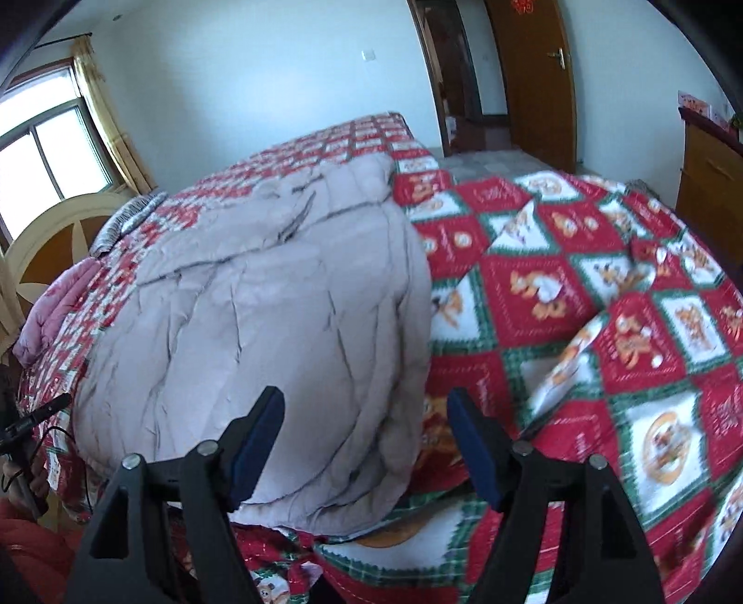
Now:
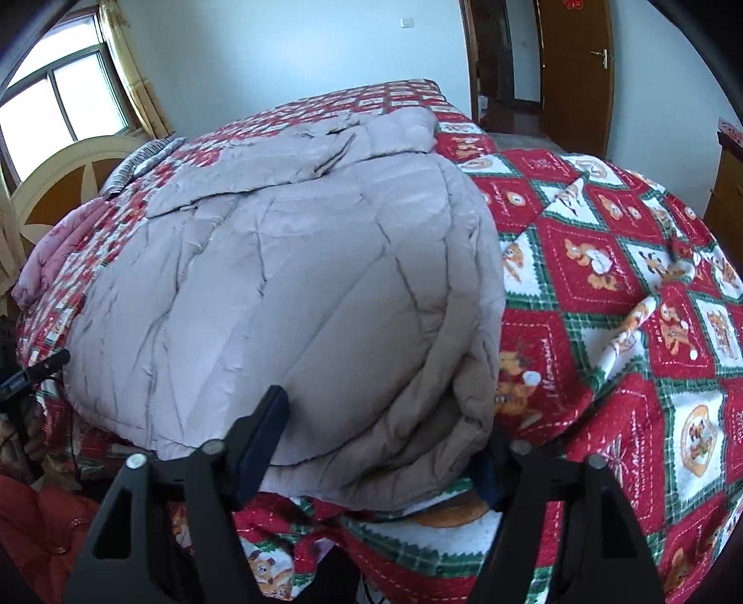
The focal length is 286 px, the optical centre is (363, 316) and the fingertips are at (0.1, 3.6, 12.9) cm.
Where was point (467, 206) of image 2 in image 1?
[401, 269]
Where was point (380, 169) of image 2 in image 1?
[337, 228]
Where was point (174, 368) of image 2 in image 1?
[173, 427]
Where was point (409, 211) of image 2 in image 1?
[354, 277]
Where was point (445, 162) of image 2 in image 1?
[393, 215]
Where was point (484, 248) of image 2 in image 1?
[410, 314]
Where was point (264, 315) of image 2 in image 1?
[241, 381]
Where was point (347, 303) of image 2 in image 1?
[302, 371]
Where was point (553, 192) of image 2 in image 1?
[502, 223]
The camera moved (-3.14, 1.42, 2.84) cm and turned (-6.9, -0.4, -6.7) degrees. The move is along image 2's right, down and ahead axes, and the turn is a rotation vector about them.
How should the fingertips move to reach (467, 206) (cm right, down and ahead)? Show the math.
Match in image 1: (401, 269)
Lens distortion: too large to triangulate
Depth ≈ 16.5 cm
Right of the camera ≈ 6.6 cm
Down from the camera ≈ -7.1 cm
Offset = (right, down, depth) − fingertips = (6.6, -7.1, 16.5) − (0.1, 3.6, 12.9) = (6.5, -10.7, 3.6) cm
If I closed now, would that point be between the fingertips? no
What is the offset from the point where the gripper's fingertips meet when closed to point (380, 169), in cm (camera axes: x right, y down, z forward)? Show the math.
Match in image 1: (337, 228)
Lens distortion: too large to triangulate
Depth ≈ 25.6 cm
Right of the camera ≈ 1.7 cm
Down from the camera ≈ -14.6 cm
Offset = (right, down, depth) − fingertips = (1.7, -14.6, 25.6) − (0.1, 3.6, 12.9) = (1.6, -18.2, 12.7) cm
If I closed now, would that point be between the fingertips? no
